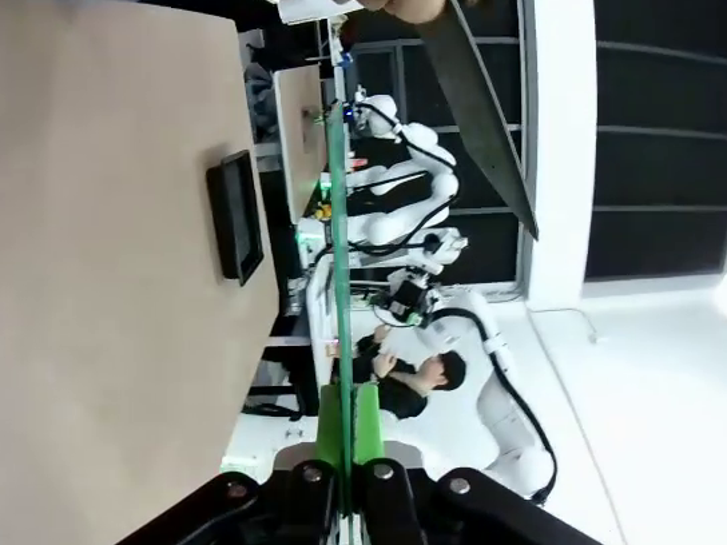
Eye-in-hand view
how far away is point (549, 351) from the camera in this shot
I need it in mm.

4383 mm.

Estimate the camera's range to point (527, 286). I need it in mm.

5131 mm.

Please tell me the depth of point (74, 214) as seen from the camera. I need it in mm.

337 mm.

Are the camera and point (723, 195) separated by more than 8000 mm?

Nope.

